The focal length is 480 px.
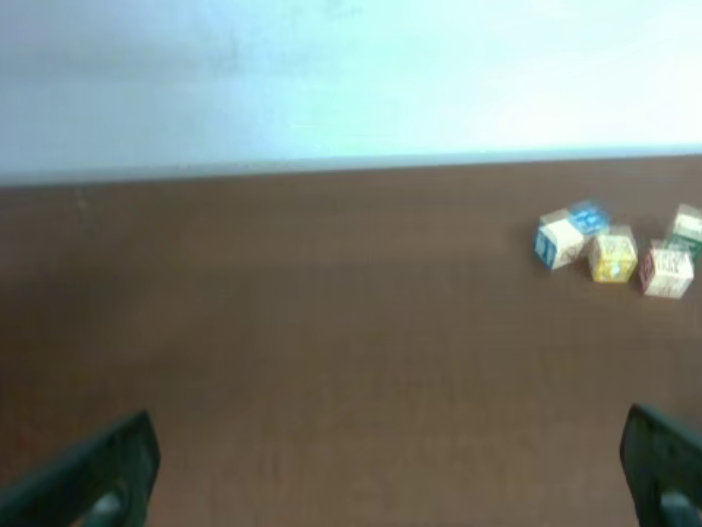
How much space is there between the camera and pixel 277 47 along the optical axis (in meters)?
0.47

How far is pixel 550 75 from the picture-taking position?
0.47 meters

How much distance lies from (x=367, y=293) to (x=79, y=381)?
24.0 cm

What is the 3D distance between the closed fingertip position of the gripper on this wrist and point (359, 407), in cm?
26.6

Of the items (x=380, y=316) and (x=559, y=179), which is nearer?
(x=380, y=316)

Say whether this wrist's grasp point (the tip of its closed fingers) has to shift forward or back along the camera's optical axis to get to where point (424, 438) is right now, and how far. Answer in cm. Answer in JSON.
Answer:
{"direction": "forward", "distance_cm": 23.5}

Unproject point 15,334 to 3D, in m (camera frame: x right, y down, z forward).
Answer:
(-0.287, 0.061, 0.433)

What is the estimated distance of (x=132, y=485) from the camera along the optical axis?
0.293 ft

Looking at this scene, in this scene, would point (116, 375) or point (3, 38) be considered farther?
point (3, 38)

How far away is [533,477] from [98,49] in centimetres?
53.5

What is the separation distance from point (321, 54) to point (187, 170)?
215 mm

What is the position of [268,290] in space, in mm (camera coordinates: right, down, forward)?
(-73, 24, 438)

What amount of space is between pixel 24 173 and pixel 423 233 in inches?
18.84

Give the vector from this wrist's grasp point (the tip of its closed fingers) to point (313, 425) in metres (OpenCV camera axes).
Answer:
(-0.034, 0.083, 0.251)

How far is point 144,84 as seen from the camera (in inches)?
19.86

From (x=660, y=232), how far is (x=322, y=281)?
1.093ft

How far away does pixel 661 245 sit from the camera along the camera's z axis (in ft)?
1.27

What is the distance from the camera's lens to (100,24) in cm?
46.3

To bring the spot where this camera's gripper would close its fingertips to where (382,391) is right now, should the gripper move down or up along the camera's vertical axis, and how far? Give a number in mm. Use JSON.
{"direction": "down", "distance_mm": 63}

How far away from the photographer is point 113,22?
0.46 meters

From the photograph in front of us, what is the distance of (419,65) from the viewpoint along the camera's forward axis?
1.564 ft

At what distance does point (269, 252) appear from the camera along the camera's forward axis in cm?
47.2

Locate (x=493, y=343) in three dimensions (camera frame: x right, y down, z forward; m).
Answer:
(0.116, 0.064, 0.375)

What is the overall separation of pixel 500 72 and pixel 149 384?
1.431ft
